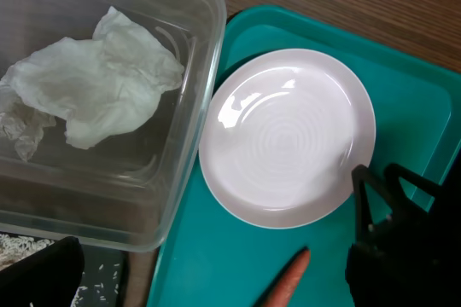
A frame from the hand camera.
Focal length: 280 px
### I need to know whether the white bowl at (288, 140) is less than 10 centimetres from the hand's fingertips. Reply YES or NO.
NO

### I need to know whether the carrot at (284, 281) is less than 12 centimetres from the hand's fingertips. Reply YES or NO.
NO

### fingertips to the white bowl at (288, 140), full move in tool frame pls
7.7 centimetres right, 4.5 centimetres down, 20.4 centimetres forward

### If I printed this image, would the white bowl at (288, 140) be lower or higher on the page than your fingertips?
higher

